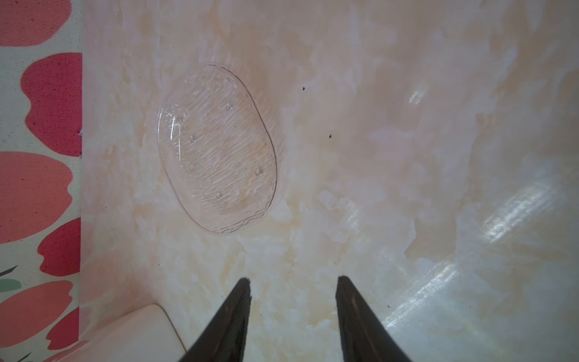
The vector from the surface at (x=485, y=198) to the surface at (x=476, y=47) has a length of 8.4 centimetres.
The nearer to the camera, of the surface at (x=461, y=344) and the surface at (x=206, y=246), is the surface at (x=461, y=344).
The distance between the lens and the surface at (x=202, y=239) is 25.6 centimetres.
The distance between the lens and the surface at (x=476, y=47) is 11.5 centimetres.
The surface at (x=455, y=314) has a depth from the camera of 14.6 centimetres.
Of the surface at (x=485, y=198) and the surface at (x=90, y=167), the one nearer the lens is the surface at (x=485, y=198).
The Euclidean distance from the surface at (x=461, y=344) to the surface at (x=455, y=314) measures 2.2 centimetres.
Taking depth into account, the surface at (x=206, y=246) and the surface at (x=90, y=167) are 29.0 centimetres apart.
